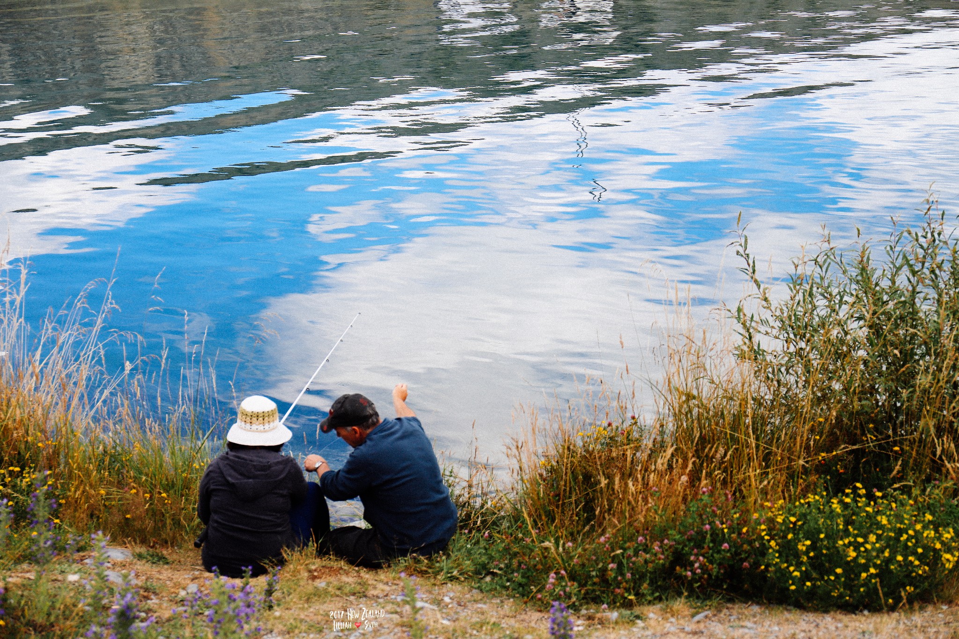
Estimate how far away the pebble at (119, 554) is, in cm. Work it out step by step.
Endpoints: (103, 553), (132, 555)
Physical size: about 17.0 cm
Size in pixels = sqrt((132 - 103)^2 + (555 - 553)^2) = 29 px
Focal length: about 1830 px
Distance from the camera = focal length * physical size / size in pixels = 1830 * 17.0 / 29 = 1072.8 cm
